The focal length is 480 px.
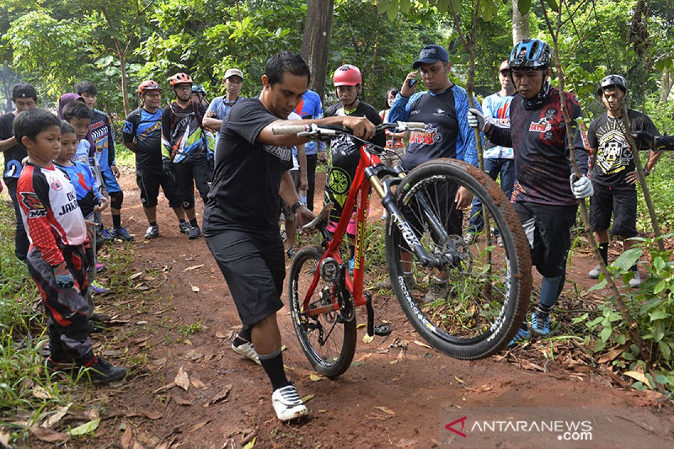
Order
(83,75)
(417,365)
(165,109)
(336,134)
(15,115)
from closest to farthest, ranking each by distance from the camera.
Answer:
(336,134), (417,365), (15,115), (165,109), (83,75)

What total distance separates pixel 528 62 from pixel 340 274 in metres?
2.11

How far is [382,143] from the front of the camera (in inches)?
192

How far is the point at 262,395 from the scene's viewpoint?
11.1ft

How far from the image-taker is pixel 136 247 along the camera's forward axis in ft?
23.0

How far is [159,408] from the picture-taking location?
340 cm

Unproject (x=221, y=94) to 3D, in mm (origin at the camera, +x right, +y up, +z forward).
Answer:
(-2479, 2805, 10273)

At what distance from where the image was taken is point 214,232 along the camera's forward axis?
127 inches

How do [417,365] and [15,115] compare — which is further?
[15,115]

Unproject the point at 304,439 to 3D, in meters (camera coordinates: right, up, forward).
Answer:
(-0.20, -1.28, 2.84)

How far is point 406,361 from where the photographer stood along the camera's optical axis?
3770 millimetres

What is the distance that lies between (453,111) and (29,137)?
138 inches

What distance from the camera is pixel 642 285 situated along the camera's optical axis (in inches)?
135

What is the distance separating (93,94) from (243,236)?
516 cm

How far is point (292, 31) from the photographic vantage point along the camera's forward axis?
1075 cm

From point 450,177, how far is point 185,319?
339 centimetres

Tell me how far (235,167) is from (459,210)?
164cm

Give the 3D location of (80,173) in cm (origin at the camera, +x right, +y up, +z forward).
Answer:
(-249, 50, 464)

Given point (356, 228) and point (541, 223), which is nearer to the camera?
point (356, 228)

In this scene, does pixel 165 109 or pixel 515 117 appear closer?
pixel 515 117

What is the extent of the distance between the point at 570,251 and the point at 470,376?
1.41 m

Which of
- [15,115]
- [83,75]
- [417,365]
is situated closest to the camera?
[417,365]

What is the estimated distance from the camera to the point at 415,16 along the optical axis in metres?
4.79
